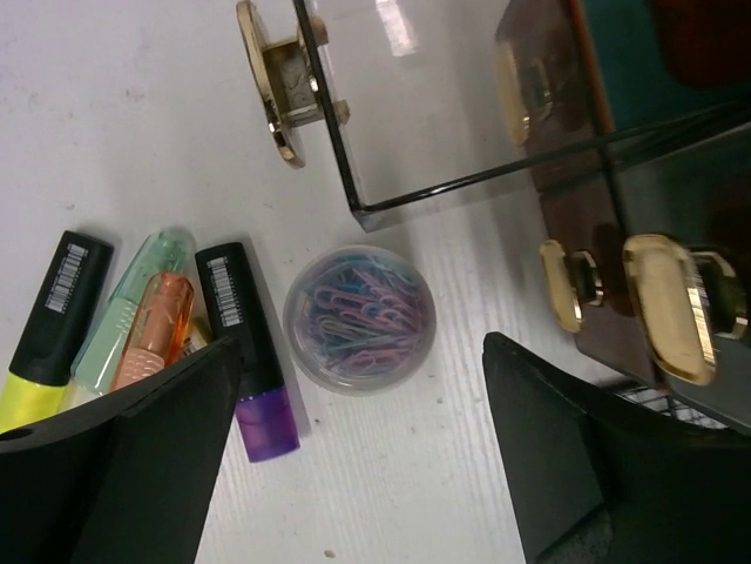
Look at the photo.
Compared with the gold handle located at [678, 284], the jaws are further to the left in the image.
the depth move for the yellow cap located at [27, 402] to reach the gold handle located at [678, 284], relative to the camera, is closer
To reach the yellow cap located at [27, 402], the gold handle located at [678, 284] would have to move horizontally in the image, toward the left.
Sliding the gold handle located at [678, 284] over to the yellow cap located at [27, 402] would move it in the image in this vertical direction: down.
